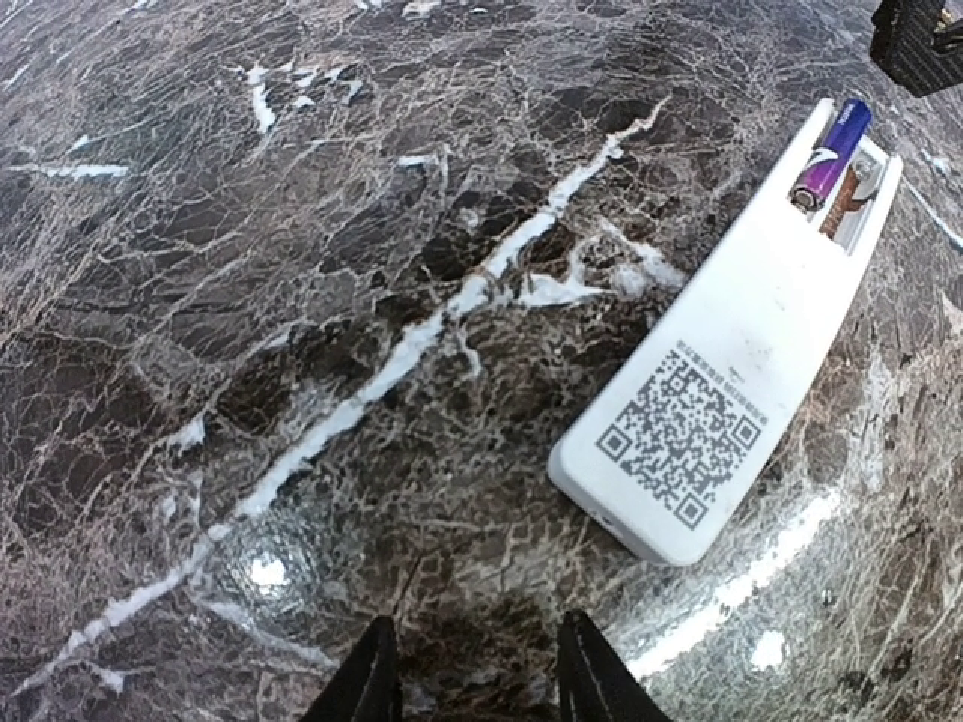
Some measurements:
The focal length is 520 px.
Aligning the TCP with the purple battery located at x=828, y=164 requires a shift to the right.
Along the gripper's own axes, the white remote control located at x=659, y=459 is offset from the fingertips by 1.3 inches right, 1.3 inches up and 0.5 inches forward.
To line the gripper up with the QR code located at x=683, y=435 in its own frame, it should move 1.5 inches right and 1.5 inches up.
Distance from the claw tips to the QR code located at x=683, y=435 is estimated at 2.2 inches.
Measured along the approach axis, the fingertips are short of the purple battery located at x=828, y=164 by 2.5 inches.
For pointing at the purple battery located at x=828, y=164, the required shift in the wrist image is up.
